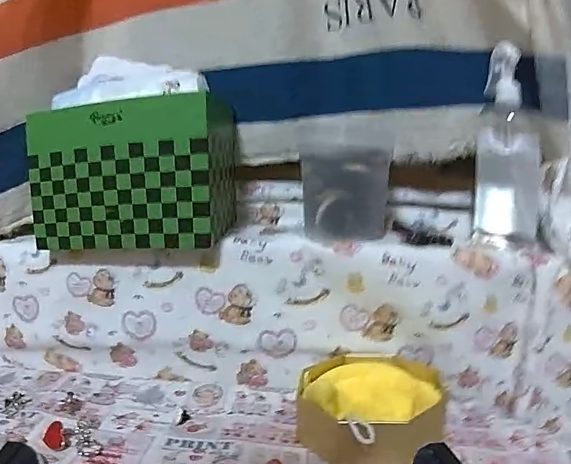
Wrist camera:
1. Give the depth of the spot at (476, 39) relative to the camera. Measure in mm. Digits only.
417
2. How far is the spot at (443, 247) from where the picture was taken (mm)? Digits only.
390
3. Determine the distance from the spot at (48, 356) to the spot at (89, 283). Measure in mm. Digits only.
107
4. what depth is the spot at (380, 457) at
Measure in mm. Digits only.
275
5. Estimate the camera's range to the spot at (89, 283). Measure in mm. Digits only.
391
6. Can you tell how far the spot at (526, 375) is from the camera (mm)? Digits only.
359
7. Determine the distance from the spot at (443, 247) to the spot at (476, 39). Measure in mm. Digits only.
235
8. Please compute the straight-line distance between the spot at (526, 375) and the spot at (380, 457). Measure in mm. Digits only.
187
